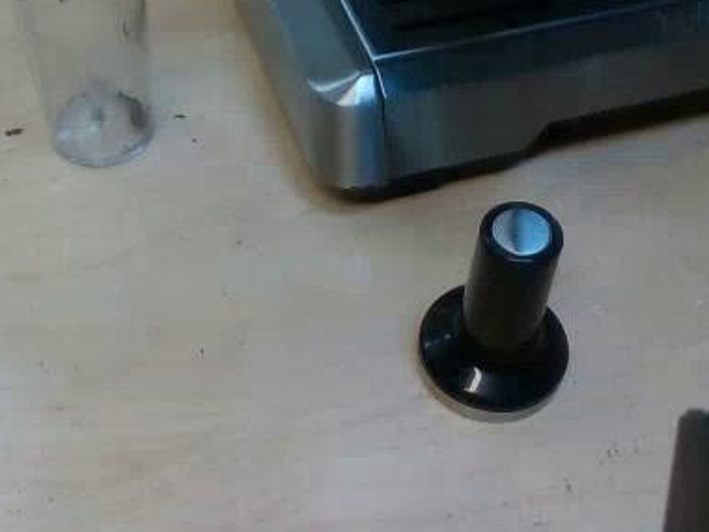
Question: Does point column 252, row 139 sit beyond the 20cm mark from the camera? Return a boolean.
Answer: True

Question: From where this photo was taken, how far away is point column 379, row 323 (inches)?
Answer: 15.5in

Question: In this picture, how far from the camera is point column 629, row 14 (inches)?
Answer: 16.5in

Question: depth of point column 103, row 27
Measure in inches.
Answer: 15.0in

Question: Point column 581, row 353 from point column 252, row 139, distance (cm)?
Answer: 15.1cm

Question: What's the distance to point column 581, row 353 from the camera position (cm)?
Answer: 39.1cm

